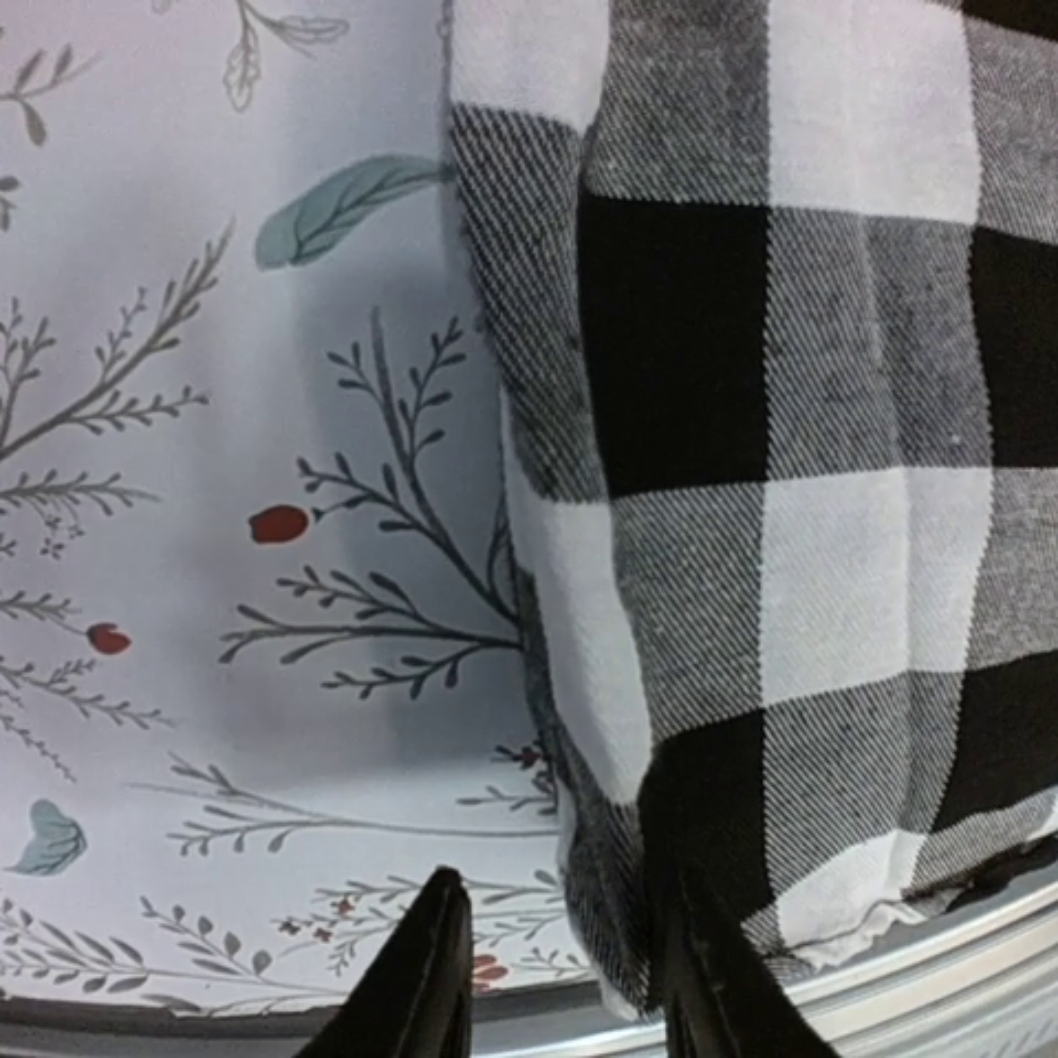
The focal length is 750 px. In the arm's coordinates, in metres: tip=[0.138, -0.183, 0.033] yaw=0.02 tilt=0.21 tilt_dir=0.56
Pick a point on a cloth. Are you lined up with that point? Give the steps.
Cloth: pixel (878, 296)
Spot straight below the gripper: (568, 897)
Gap right in the picture ≈ 0.052 m
Gap up in the picture ≈ 0.077 m
Picture right, in the arm's axes = (cos(yaw), sin(yaw)) = (cos(0.02), sin(0.02)) = (1.000, 0.020)
Picture up, in the arm's axes = (-sin(yaw), cos(yaw)) = (-0.020, 1.000)
Move = gap right · picture right + gap up · picture up = 0.052 · (1.000, 0.020) + 0.077 · (-0.020, 1.000) = (0.050, 0.078) m
Goal = tip + move = (0.138, -0.183) + (0.050, 0.078) = (0.188, -0.105) m
Distance to move = √(0.050² + 0.078²) = 0.093 m
Lined up (within 0.02 m)? 0.093 ≥ 0.02, so no
